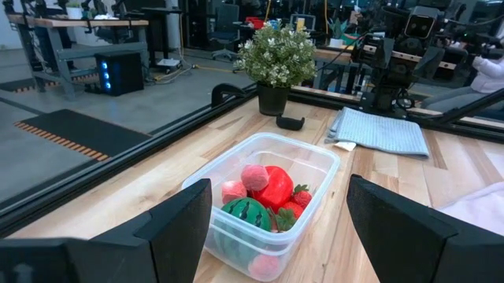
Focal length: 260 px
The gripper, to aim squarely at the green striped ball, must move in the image down.
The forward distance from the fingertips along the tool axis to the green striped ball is 12 cm.
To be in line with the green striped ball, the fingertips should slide 2 cm to the left.
